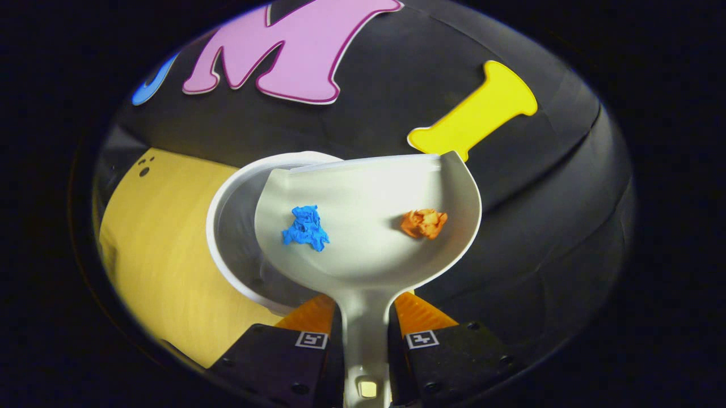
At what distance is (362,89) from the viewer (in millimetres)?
227

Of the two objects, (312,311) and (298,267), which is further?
(298,267)

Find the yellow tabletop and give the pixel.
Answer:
(153, 238)

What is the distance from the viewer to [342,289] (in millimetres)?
121

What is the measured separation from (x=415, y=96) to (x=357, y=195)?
0.688ft

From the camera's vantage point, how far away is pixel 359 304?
0.106 meters

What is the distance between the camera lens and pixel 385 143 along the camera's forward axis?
328 millimetres

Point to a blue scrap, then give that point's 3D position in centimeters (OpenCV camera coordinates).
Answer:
(306,228), at (-5.4, 2.1, 16.4)

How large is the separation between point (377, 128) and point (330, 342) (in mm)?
336

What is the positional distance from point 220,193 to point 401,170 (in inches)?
9.28

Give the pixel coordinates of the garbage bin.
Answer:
(227, 226)

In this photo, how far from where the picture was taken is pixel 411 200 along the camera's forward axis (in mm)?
170

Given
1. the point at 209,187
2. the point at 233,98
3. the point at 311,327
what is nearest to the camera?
the point at 311,327

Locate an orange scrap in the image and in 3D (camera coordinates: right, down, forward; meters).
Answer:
[423,222], at (0.052, 0.014, 0.153)

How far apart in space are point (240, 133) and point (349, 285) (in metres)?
0.421

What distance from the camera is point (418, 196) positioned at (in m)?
0.171

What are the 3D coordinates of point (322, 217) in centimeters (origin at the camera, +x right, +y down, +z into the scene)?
(-4.1, 1.0, 17.3)

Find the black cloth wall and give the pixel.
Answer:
(544, 187)

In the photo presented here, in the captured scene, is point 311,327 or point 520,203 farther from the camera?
point 520,203

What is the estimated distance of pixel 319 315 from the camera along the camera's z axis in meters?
0.092

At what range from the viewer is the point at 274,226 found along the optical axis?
158mm

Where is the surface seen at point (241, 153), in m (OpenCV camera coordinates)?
(-0.311, -0.160, 0.366)
